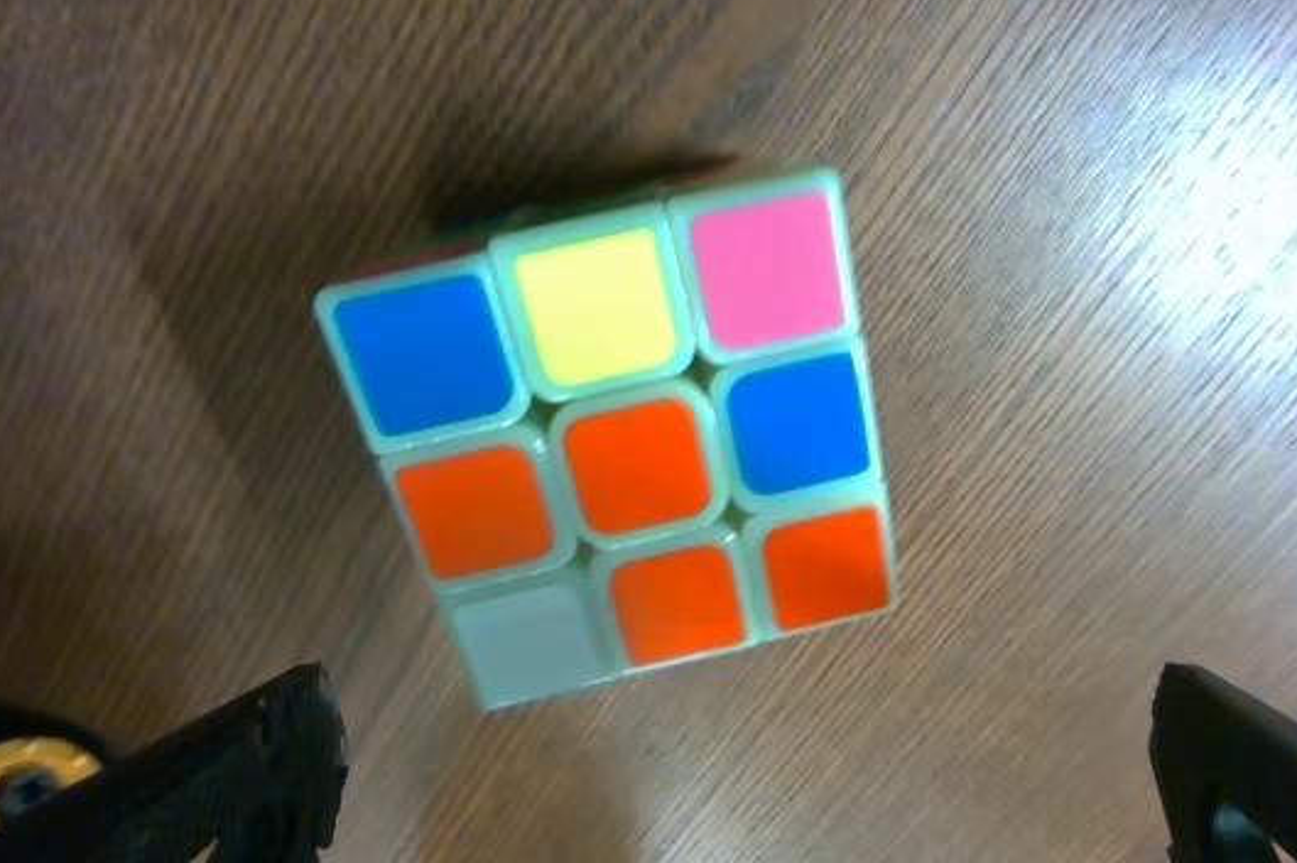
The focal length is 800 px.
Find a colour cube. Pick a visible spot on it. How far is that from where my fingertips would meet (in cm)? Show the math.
Where the fingertips would meet: pixel (724, 711), depth ≈ 9.5 cm
Colour cube: pixel (604, 364), depth ≈ 8.6 cm
Forward = object depth - fingertip depth = 8.6 - 9.5 = -0.9 cm
Right of the fingertips ≈ -1.3 cm
Down from the fingertips ≈ -4.1 cm
Distance = √(forward² + right² + down²) = √((-0.9)² + (-1.3)² + (-4.1)²) = 4.4 cm
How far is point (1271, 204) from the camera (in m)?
0.151
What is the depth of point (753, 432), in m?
0.091
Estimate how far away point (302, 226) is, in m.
0.131
